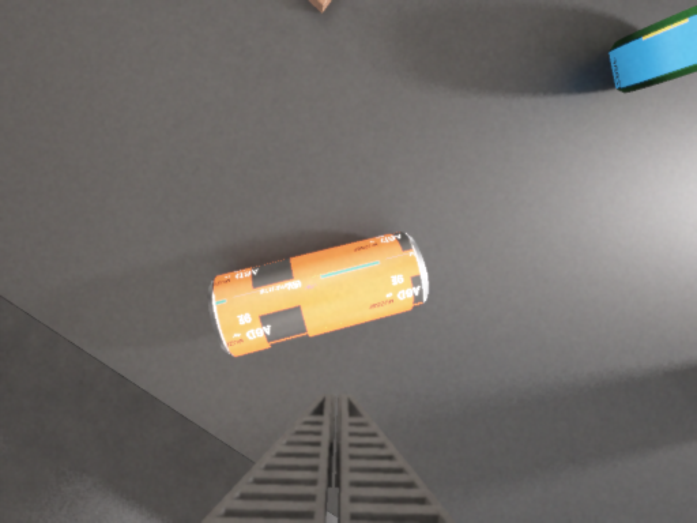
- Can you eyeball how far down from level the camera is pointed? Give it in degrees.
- 77°
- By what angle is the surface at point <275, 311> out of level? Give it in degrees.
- 5°
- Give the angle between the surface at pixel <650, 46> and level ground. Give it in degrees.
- 75°
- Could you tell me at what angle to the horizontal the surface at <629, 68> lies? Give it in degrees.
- 83°
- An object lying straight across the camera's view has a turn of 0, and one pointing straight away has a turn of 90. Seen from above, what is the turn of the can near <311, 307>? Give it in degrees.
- 13°
